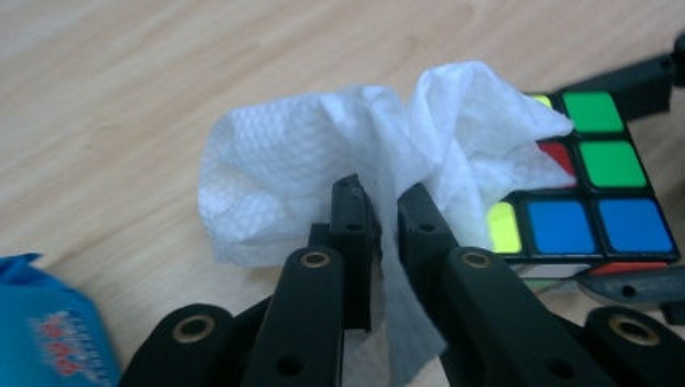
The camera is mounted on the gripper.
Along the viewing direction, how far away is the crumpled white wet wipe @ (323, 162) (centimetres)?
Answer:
9.7
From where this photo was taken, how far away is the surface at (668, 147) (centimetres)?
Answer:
16.0
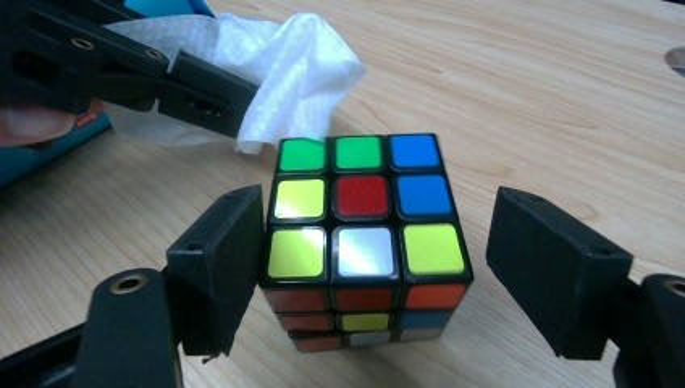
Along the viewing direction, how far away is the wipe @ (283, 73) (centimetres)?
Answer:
12.8
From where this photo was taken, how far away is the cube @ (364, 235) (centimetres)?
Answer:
8.3
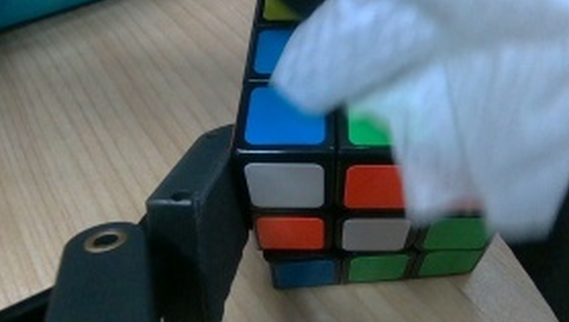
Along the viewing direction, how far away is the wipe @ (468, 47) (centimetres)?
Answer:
6.2
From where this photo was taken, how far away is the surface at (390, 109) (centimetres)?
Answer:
6.6
